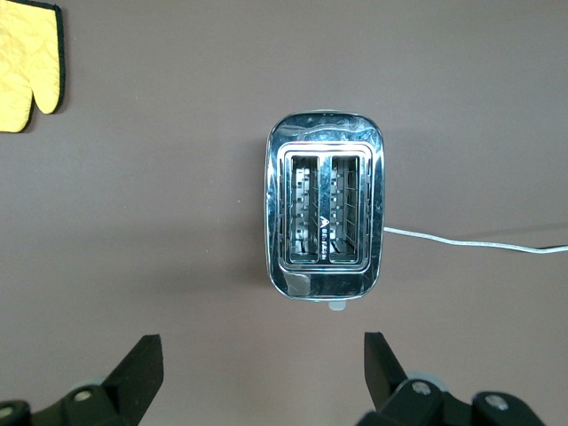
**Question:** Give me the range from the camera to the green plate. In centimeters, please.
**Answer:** No green plate in view, so I can't say.

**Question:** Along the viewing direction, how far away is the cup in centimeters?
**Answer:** I can't see the cup here.

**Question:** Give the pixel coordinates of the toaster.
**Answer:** (x=324, y=213)

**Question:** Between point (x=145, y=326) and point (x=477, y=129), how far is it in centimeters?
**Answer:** Approximately 70.9 cm.

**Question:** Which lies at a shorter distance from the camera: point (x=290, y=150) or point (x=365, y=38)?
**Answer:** It's point (x=290, y=150).

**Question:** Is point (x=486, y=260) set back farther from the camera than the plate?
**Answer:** No plate in view, so I can't say.

